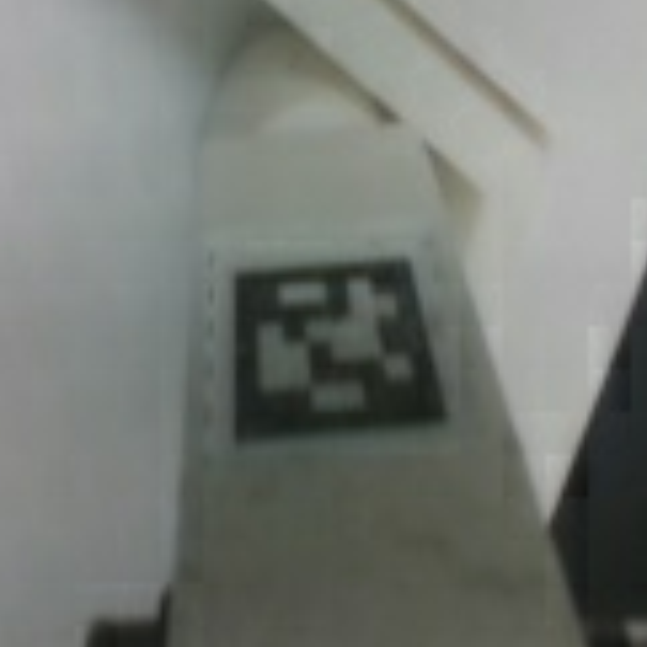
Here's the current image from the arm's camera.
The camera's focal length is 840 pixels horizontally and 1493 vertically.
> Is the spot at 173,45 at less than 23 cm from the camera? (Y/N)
Y
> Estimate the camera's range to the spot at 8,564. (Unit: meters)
That's 0.154 m.
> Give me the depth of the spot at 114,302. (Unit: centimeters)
14.5 cm or so.
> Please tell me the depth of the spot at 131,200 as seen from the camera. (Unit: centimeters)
The depth is 14.2 cm.
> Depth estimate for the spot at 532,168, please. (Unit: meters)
About 0.123 m.
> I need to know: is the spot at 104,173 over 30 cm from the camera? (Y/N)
N
